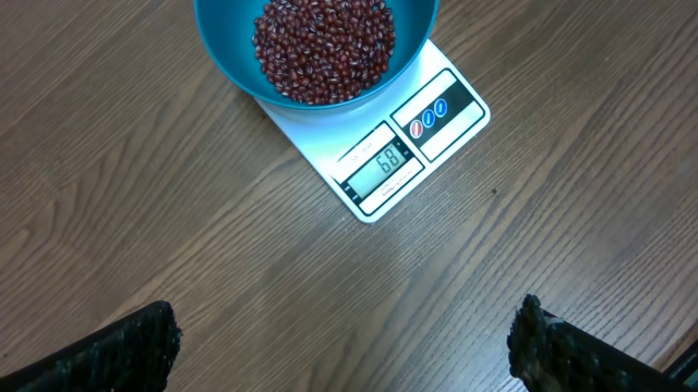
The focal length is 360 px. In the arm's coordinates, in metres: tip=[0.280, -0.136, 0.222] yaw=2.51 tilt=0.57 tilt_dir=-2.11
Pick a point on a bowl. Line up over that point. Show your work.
Bowl: at (228, 65)
Going straight down, the gripper lands at: (362, 261)
Error right in the picture ≈ -0.095 m
Error up in the picture ≈ 0.142 m
Picture right, in the arm's axes = (cos(yaw), sin(yaw)) = (cos(2.51), sin(2.51)) = (-0.807, 0.590)
Picture up, in the arm's axes = (-sin(yaw), cos(yaw)) = (-0.590, -0.807)
Move = error right · picture right + error up · picture up = -0.095 · (-0.807, 0.590) + 0.142 · (-0.590, -0.807) = (-0.007, -0.171) m
New position = tip + move = (0.280, -0.136) + (-0.007, -0.171) = (0.273, -0.307) m
Distance to move = √((-0.007)² + (-0.171)²) = 0.171 m
Lined up before the move (within 0.02 m)? 0.171 ≥ 0.02, so no
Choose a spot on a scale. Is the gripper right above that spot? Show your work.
Scale: at (420, 137)
Going straight down, the gripper lands at: (362, 261)
Error right in the picture ≈ 0.051 m
Error up in the picture ≈ 0.110 m
Picture right, in the arm's axes = (cos(yaw), sin(yaw)) = (cos(2.51), sin(2.51)) = (-0.807, 0.590)
Picture up, in the arm's axes = (-sin(yaw), cos(yaw)) = (-0.590, -0.807)
Move = error right · picture right + error up · picture up = 0.051 · (-0.807, 0.590) + 0.110 · (-0.590, -0.807) = (-0.106, -0.059) m
New position = tip + move = (0.280, -0.136) + (-0.106, -0.059) = (0.174, -0.195) m
Distance to move = √((-0.106)² + (-0.059)²) = 0.121 m
Lined up (within 0.02 m)? 0.121 ≥ 0.02, so no
